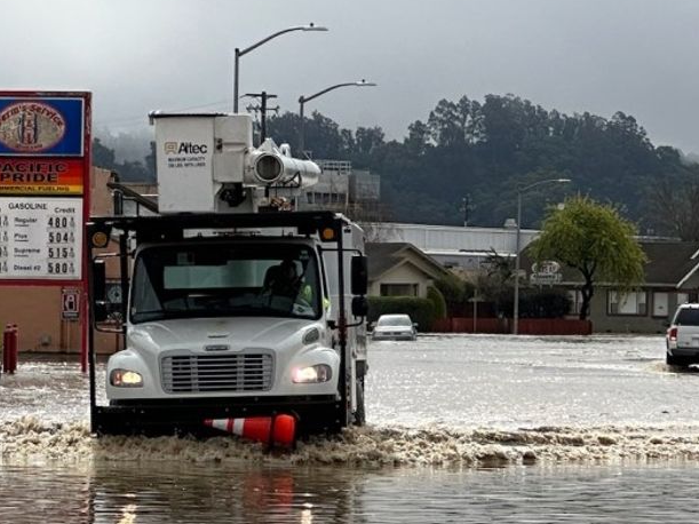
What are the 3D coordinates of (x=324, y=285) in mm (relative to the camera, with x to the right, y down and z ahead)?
(-258, 240, 20882)

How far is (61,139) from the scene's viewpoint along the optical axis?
39.1 m

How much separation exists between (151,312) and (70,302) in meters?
31.1

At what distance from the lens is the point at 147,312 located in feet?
68.4

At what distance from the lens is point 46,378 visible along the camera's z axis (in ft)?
138

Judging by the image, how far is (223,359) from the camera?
19.9 meters

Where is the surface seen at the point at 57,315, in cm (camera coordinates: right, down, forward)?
(-865, 158, 6029)

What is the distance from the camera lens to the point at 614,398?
37.1 metres

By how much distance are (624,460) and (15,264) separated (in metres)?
19.4

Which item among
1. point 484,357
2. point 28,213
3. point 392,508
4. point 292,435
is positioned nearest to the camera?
point 392,508

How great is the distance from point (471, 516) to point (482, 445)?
7.19m

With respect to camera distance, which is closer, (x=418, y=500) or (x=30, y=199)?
(x=418, y=500)

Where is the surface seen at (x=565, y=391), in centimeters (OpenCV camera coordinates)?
(415, 249, 3935)

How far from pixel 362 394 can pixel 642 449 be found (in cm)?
328

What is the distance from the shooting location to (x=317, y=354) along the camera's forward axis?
20.1 m

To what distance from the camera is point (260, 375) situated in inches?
782

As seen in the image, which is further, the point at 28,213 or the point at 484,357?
the point at 484,357

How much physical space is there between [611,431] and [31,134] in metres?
16.6

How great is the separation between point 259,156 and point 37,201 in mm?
18424

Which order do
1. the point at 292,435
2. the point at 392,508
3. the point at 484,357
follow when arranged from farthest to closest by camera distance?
the point at 484,357
the point at 292,435
the point at 392,508

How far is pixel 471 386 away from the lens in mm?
41637

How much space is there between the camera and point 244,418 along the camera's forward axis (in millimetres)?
20118
